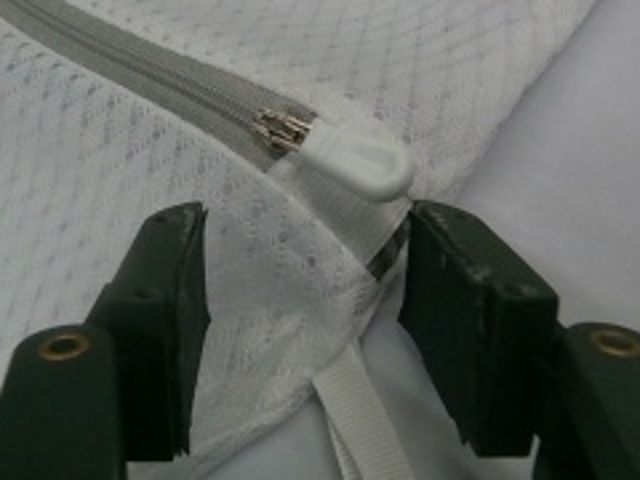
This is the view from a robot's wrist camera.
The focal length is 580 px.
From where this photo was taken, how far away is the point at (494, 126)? 11.4 centimeters
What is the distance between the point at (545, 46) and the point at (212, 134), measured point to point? 7.4 centimeters
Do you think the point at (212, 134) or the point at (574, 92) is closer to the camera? the point at (212, 134)
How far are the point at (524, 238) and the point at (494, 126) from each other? 2.3 centimeters
